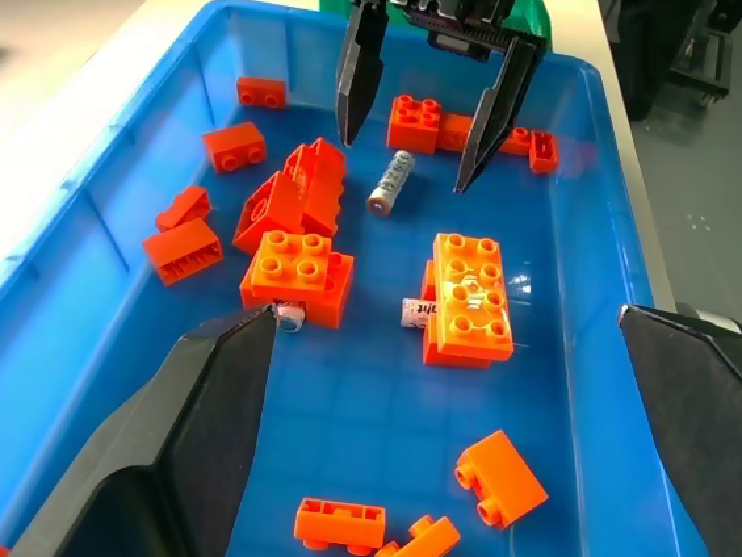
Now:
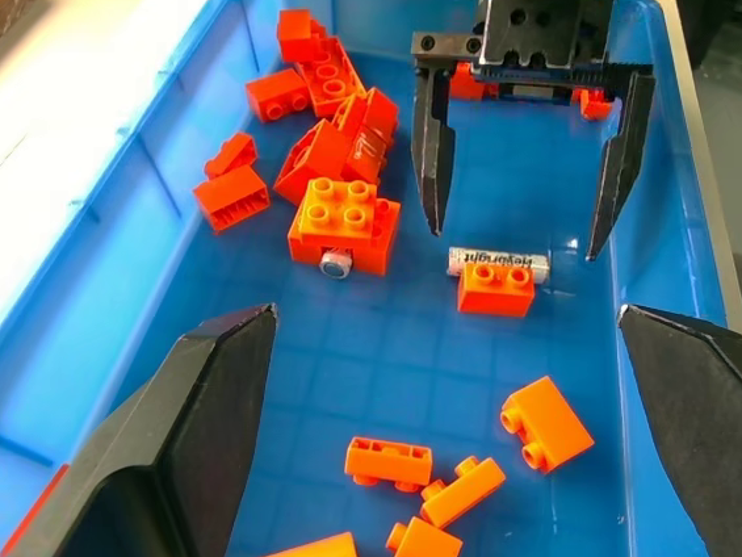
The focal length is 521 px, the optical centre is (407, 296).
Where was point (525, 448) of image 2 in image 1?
[481, 505]
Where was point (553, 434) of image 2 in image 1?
[508, 489]
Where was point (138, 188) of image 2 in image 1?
[83, 242]
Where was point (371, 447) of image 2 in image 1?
[321, 509]
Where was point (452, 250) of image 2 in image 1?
[405, 301]
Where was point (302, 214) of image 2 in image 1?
[255, 267]
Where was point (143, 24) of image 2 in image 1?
[98, 75]
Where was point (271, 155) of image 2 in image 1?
[225, 208]
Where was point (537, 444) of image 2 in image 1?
[492, 500]
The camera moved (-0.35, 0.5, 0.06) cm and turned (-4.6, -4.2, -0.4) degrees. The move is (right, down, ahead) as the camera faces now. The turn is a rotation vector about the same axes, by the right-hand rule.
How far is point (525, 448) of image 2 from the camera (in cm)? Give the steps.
Match in image 1: (481, 505)
Lens distortion: small
With the camera's turn undone = (481, 505) rotated by (4.6, 4.2, 0.4) degrees = (516, 461)
Shift in y = 461 − 448 = 13 px
Pixels from centre = 461 − 296 = 165 px
Depth = (focal length × move down − pixels from centre × move ahead) / shift = (521 × 0.5 − 165 × 0.06) / 13 = (260.5 − 9.9) / 13 = 250.6 / 13 = 19.3 cm
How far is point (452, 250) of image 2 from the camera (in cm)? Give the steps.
Match in image 1: (405, 301)
Lens distortion: small
With the camera's turn undone = (405, 301) rotated by (4.6, 4.2, 0.4) degrees = (443, 259)
Shift in x = 443 − 452 = -9 px, too small to triangulate
Depth ≈ 23.2 cm
